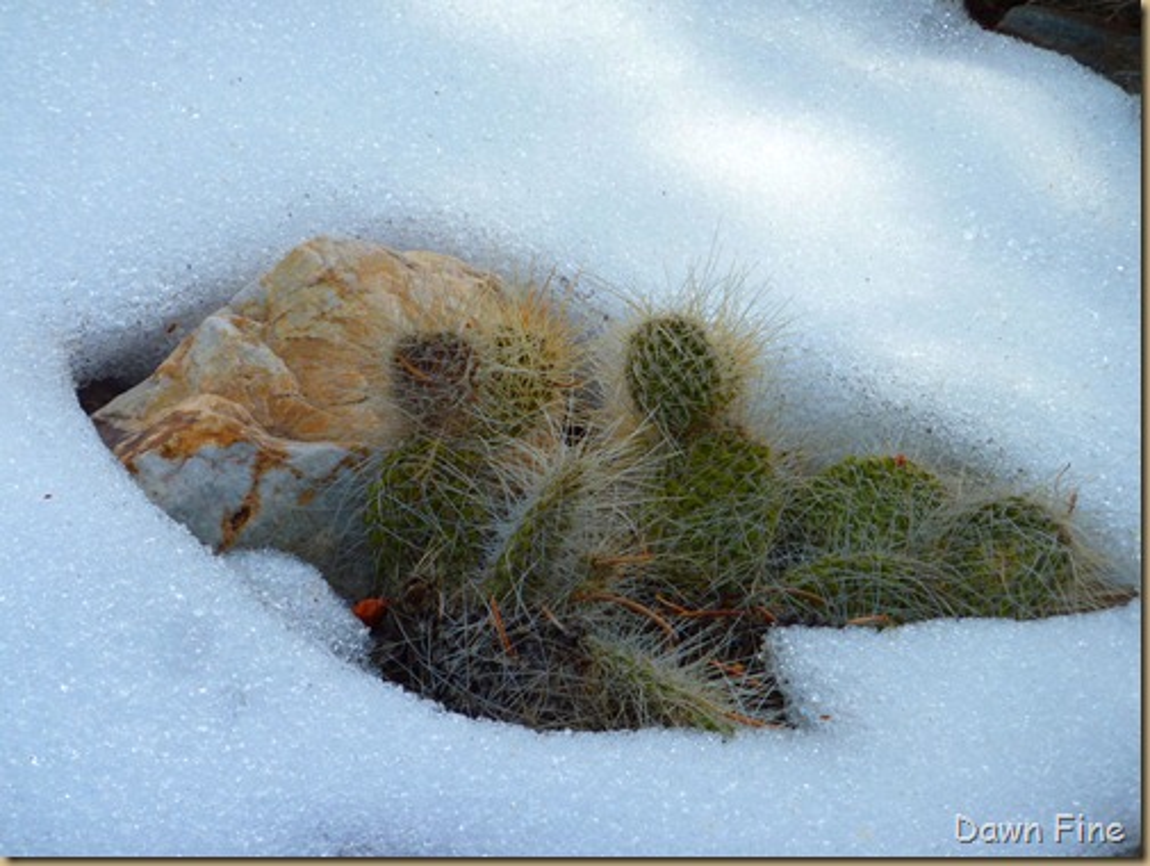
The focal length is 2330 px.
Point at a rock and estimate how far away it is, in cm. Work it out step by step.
Pixel: (290, 402)
Edge pixels: (181, 520), (422, 256)
Span in pixels = sqrt((422 - 181)^2 + (520 - 256)^2) = 357 px
Real span: about 19.8 cm
Distance = focal length * real span / span in pixels = 2330 * 19.8 / 357 = 129.2 cm
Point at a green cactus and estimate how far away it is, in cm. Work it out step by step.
Pixel: (864, 591)
Edge pixels: (759, 593), (955, 591)
Span in pixels = sqrt((955 - 759)^2 + (593 - 591)^2) = 196 px
Real span: about 10.6 cm
Distance = focal length * real span / span in pixels = 2330 * 10.6 / 196 = 126.0 cm
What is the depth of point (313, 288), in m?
1.319
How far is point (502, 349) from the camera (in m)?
1.251
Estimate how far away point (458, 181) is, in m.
1.433
